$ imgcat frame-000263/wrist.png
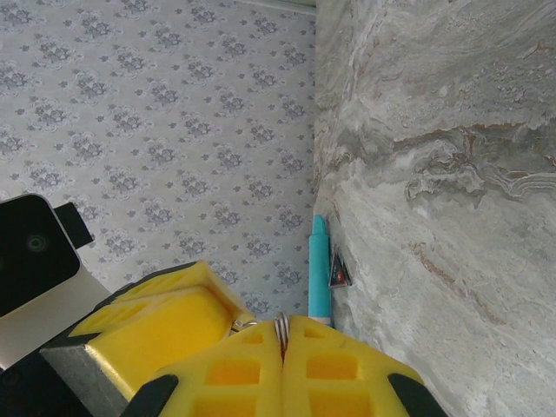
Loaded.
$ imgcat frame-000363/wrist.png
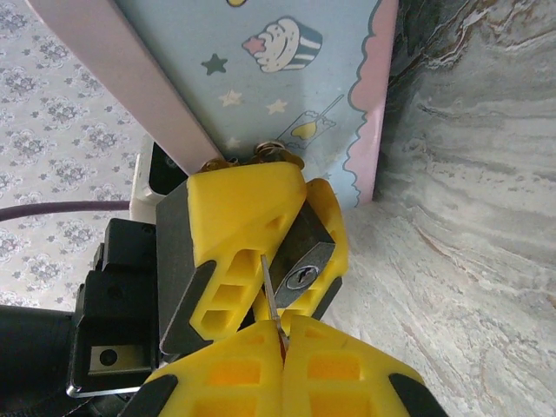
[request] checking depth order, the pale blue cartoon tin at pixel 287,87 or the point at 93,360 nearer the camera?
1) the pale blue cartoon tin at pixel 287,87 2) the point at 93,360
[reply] 1) the pale blue cartoon tin at pixel 287,87
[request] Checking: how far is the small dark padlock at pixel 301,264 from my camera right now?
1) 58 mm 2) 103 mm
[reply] 2) 103 mm
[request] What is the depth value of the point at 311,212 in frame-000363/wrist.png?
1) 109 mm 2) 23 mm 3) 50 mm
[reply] 1) 109 mm
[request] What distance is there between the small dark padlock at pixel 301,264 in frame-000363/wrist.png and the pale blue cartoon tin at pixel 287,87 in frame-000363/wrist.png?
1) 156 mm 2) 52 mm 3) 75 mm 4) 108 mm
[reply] 2) 52 mm
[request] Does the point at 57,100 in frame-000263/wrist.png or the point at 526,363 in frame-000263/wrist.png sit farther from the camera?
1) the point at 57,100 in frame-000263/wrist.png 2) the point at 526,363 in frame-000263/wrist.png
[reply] 1) the point at 57,100 in frame-000263/wrist.png
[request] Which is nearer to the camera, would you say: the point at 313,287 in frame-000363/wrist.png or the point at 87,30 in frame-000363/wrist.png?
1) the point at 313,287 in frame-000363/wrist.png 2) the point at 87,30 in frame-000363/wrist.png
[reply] 2) the point at 87,30 in frame-000363/wrist.png
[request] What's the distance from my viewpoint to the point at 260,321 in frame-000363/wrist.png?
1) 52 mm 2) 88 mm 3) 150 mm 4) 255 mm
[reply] 2) 88 mm
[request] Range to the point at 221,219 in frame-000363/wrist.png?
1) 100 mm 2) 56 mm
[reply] 1) 100 mm
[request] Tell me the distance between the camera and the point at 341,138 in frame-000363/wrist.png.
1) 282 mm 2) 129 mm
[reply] 2) 129 mm
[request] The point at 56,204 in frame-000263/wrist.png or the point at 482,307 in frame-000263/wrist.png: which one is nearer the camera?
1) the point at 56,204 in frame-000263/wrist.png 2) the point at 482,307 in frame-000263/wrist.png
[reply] 2) the point at 482,307 in frame-000263/wrist.png
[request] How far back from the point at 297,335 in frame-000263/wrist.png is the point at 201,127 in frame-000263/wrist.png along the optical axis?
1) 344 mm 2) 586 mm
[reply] 2) 586 mm
